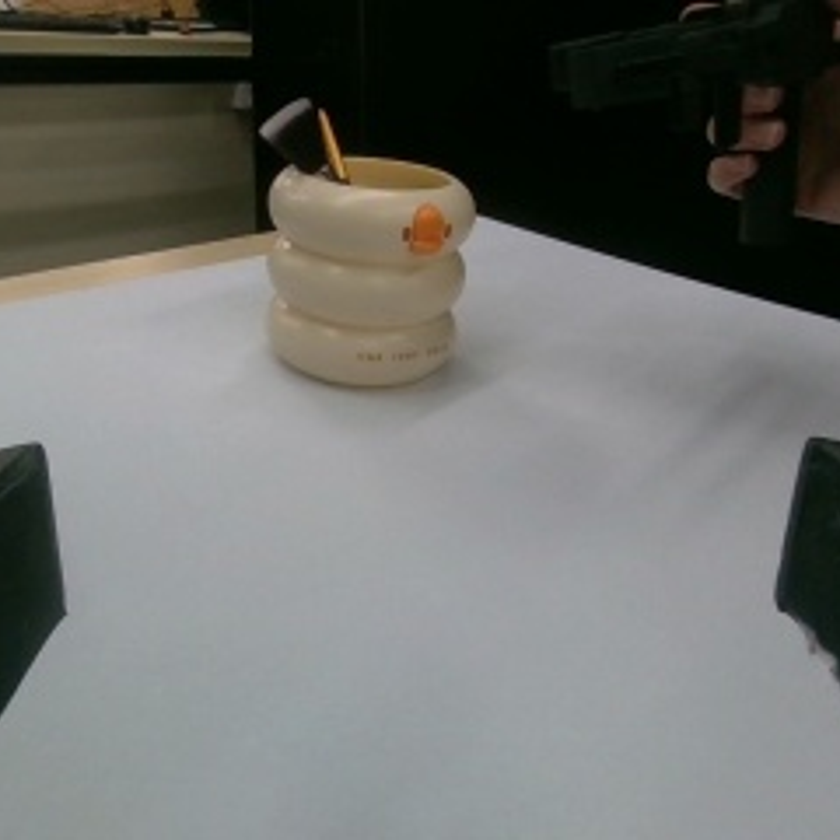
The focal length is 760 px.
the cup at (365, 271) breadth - 97 millimetres
